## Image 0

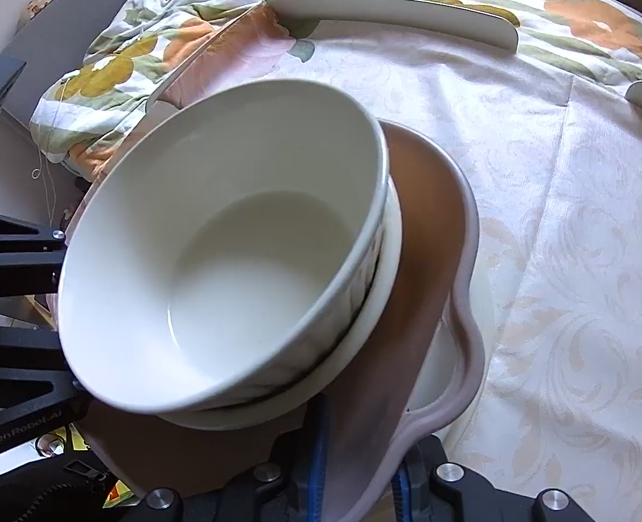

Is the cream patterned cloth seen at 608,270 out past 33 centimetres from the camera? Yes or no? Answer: No.
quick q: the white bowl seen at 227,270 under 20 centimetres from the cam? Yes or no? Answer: Yes.
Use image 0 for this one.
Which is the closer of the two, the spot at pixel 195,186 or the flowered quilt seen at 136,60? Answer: The spot at pixel 195,186.
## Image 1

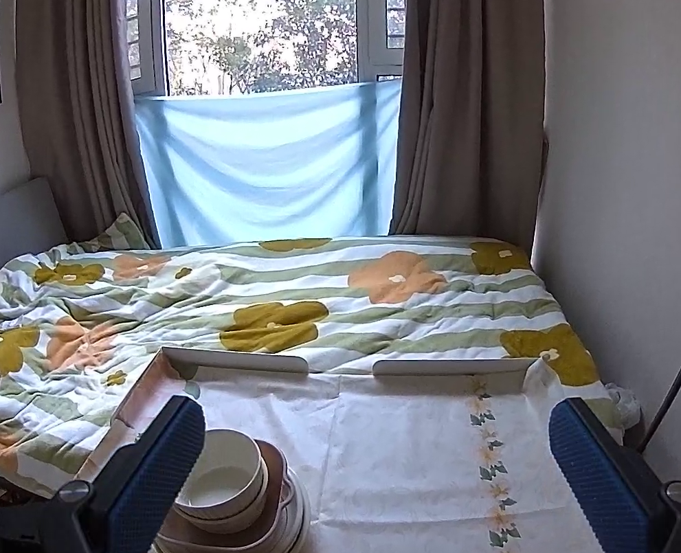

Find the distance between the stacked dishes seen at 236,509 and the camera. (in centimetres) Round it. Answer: 35 centimetres.
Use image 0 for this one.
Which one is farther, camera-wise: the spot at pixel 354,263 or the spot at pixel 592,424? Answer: The spot at pixel 592,424.
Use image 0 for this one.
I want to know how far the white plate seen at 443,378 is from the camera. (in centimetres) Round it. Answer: 8 centimetres.
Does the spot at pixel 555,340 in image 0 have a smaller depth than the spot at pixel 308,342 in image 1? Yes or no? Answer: Yes.
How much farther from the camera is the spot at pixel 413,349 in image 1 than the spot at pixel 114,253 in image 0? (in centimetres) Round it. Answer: 88 centimetres.
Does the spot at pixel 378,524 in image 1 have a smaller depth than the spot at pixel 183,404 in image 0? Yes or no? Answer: No.
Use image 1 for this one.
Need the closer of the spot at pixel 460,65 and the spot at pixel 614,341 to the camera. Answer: The spot at pixel 614,341.
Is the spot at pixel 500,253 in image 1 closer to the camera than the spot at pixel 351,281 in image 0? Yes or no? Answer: No.
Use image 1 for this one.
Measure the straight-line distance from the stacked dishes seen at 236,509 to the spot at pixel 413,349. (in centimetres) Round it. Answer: 72 centimetres.
